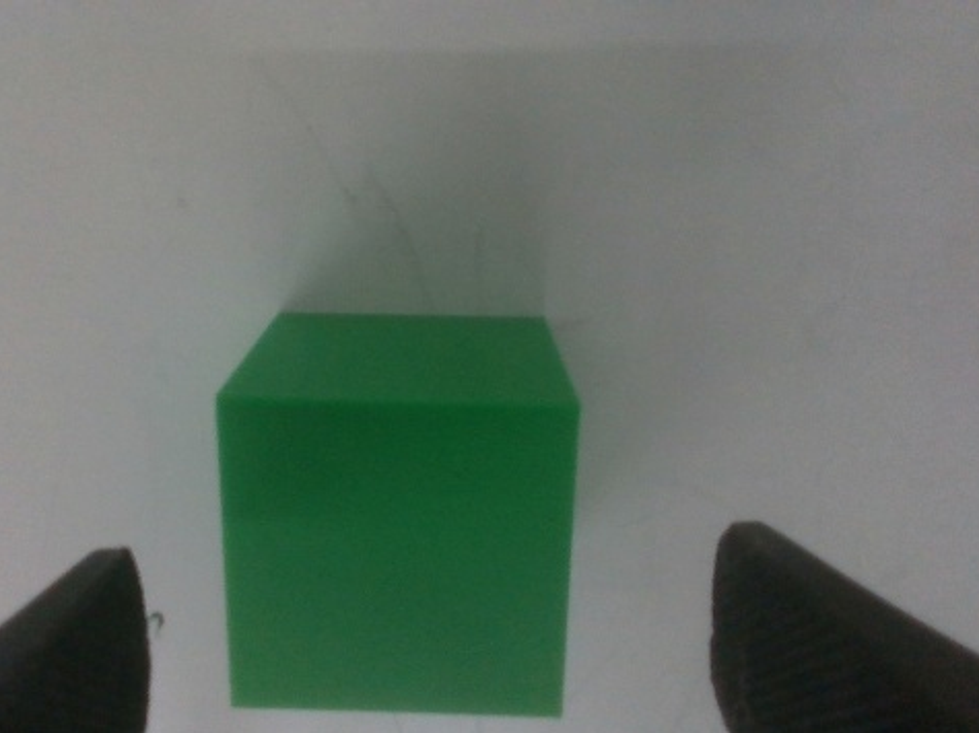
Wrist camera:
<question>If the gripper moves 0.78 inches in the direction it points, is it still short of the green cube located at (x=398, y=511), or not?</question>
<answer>no</answer>
